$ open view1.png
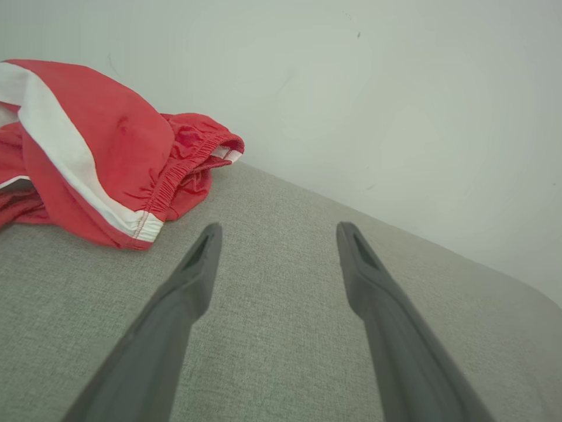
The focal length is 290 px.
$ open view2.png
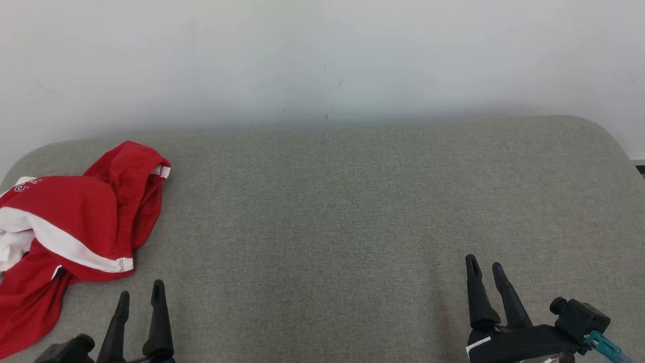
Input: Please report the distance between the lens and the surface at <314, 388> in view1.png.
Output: About 200 millimetres.
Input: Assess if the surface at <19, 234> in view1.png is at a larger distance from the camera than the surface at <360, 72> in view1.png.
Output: No.
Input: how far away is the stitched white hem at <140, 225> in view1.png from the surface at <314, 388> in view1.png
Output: About 177 millimetres.
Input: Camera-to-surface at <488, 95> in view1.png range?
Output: About 570 millimetres.
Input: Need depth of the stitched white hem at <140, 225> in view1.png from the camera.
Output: About 211 millimetres.
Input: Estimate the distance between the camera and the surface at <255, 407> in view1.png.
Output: About 177 millimetres.
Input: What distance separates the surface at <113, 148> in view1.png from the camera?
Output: About 231 millimetres.
